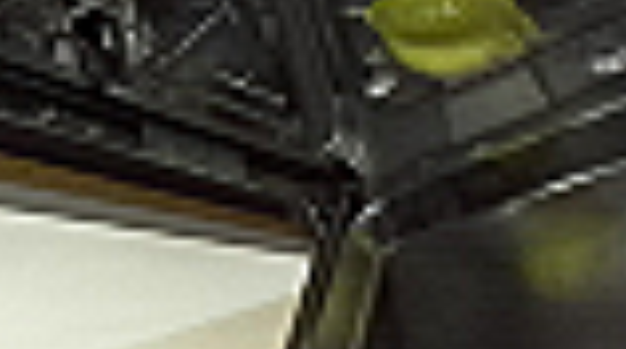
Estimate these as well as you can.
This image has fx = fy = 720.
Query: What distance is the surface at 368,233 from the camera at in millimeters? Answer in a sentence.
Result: The surface at 368,233 sits about 708mm away.
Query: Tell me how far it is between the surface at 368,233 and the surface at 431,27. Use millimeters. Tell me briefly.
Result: approx 258mm
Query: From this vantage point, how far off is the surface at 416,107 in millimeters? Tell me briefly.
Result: 815mm.
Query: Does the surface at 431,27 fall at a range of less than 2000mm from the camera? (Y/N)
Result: Y
